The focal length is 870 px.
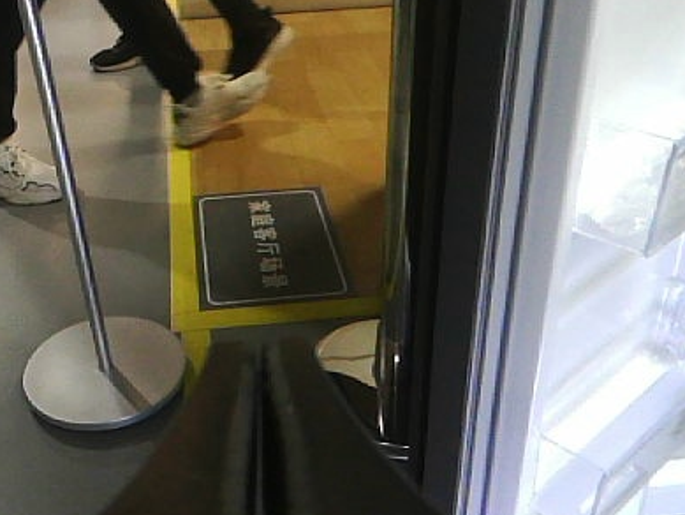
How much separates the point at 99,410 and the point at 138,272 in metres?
0.45

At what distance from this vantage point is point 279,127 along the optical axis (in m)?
2.39

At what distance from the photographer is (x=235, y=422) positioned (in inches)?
3.68

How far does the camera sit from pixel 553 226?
0.61 metres

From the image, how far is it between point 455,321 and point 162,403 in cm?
87.5

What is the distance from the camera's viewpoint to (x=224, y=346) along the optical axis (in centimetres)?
11.6

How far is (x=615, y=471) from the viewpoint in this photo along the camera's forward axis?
0.77 meters

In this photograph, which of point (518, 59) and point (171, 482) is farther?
point (518, 59)

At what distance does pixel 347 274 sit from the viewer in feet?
5.92

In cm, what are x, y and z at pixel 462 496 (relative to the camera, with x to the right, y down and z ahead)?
(9.8, 19.7, 76.3)

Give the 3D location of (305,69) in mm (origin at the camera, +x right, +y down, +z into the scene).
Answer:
(-116, -602, 2762)

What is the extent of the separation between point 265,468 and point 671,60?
0.69 metres

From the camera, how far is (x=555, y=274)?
0.63 meters

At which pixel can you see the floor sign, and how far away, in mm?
(268, 246), 1886 mm

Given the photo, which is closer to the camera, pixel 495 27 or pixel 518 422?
pixel 495 27

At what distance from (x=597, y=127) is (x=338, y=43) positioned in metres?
2.39

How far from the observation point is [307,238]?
191.5 centimetres

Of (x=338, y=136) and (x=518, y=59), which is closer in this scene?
(x=518, y=59)
